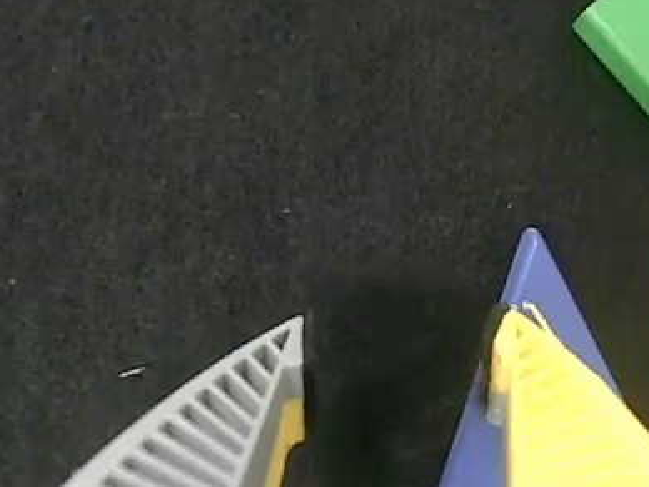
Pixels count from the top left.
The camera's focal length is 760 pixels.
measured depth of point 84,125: 14.6 cm
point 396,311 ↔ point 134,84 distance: 6.6 cm
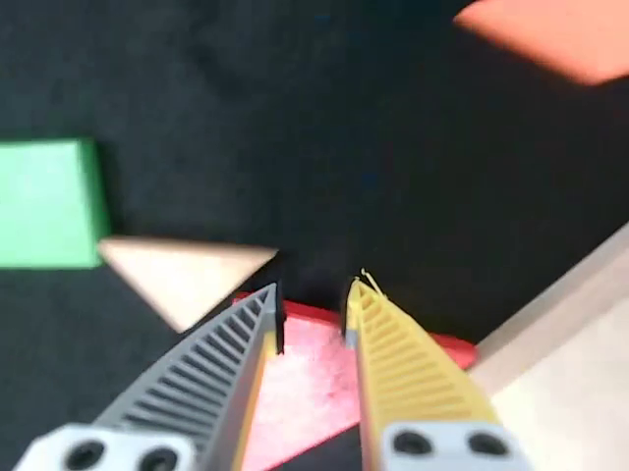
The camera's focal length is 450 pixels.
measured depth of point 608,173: 10.7 cm
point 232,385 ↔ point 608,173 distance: 10.0 cm
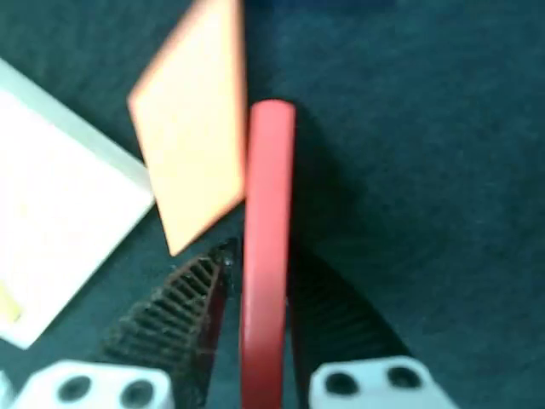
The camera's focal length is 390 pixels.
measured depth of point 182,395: 7.9 cm
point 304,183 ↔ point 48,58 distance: 7.5 cm
